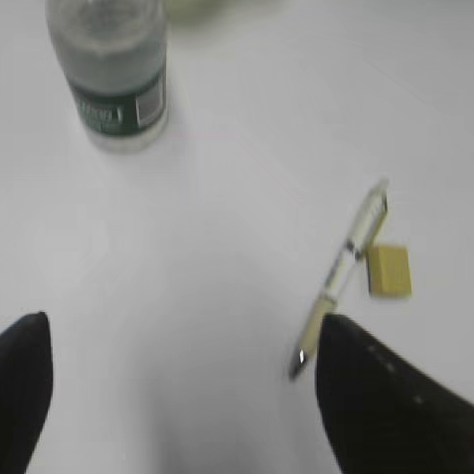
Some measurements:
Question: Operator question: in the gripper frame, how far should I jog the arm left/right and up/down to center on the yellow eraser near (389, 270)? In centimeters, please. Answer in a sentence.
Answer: The in-plane displacement from the gripper axis to the yellow eraser near (389, 270) amounts to 12.5 centimeters right and 5.8 centimeters down.

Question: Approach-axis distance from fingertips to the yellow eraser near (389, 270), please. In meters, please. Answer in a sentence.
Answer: Only counting the approach direction, the yellow eraser near (389, 270) is forward of the fingertip plane by 0.162 meters.

